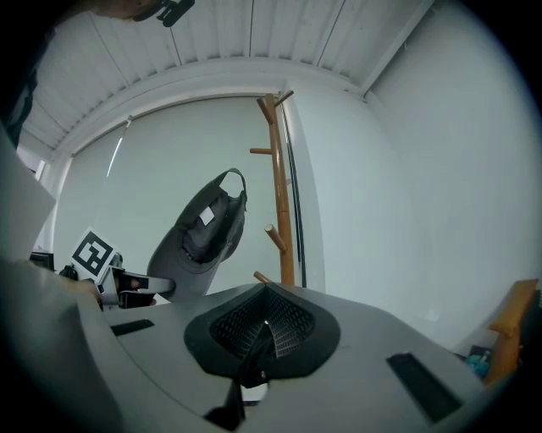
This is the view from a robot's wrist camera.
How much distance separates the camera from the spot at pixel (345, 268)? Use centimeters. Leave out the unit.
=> 58.6
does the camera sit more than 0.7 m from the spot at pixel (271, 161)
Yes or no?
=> yes
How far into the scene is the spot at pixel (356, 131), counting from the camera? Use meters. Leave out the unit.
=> 0.772
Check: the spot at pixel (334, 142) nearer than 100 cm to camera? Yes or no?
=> yes
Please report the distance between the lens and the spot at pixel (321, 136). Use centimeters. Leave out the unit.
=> 68.8
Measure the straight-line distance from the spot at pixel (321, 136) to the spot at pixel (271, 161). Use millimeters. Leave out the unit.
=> 377
